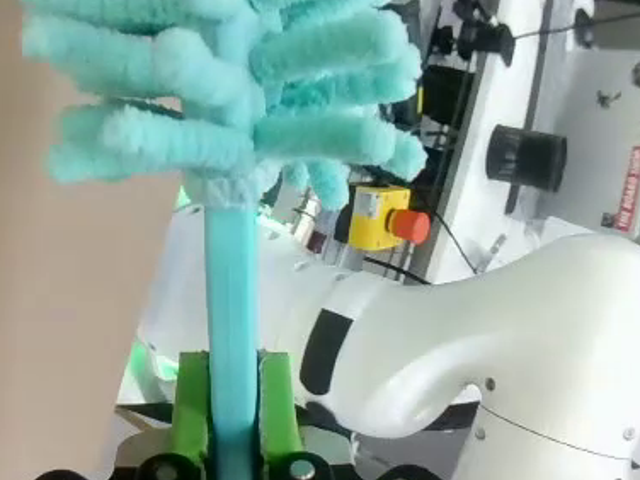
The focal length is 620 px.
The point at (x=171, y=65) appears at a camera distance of 3 inches.
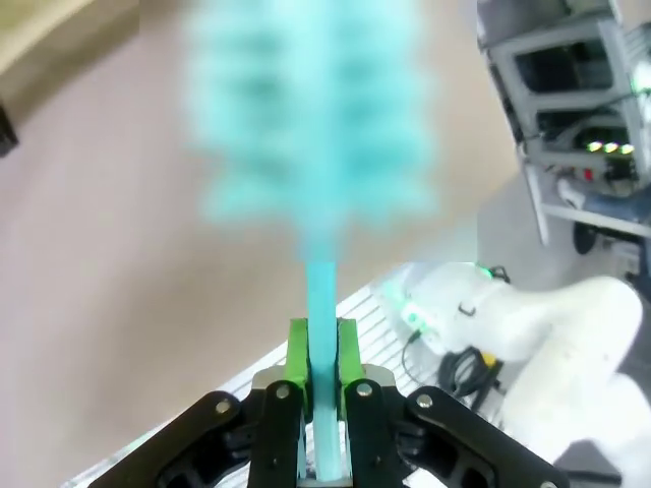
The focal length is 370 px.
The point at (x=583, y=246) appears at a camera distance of 79 inches.
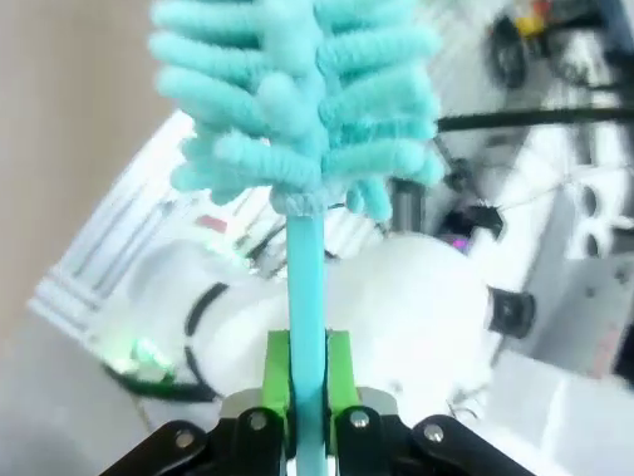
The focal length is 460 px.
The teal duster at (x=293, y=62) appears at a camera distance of 4 inches.
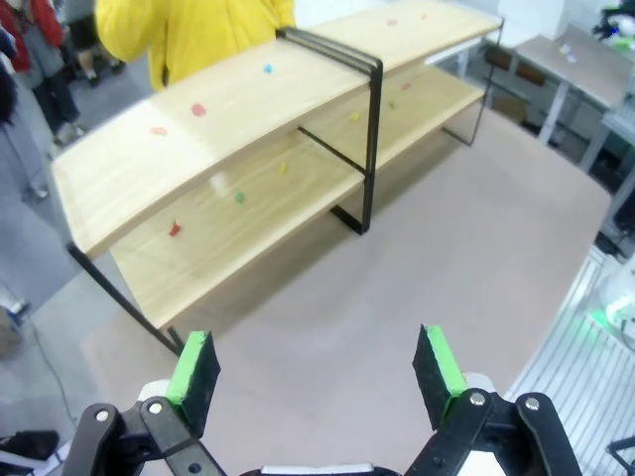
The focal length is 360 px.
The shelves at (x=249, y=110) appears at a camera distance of 16 inches.
